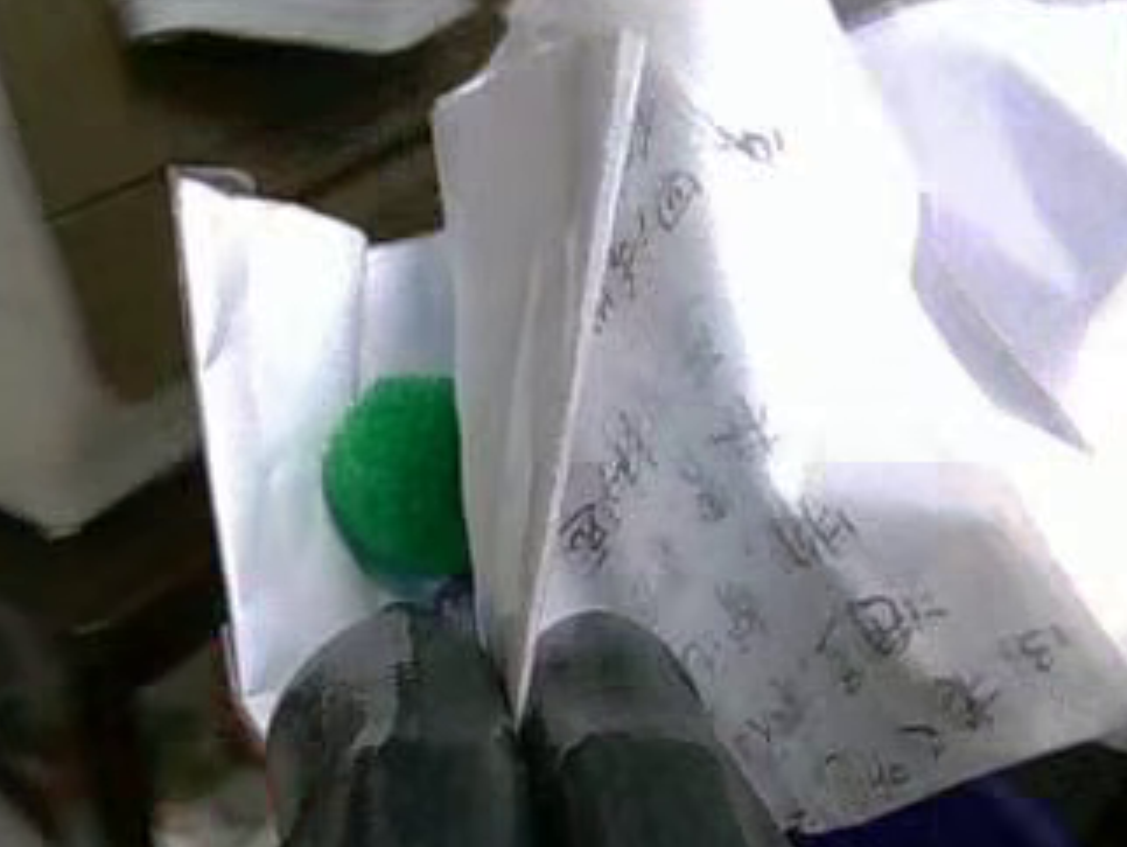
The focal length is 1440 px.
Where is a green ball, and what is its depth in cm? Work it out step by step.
Position in the image: (397, 446)
Endpoints: (383, 381), (402, 576)
Apparent size = √((402 − 383)² + (576 − 381)²) = 196 px
Physical size ≈ 1.7 cm
Depth = focal length × physical size / apparent size = 1440 × 1.7 / 196 = 12.5 cm
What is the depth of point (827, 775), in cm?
11.4
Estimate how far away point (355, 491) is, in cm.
12.2
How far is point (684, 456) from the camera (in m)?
0.108
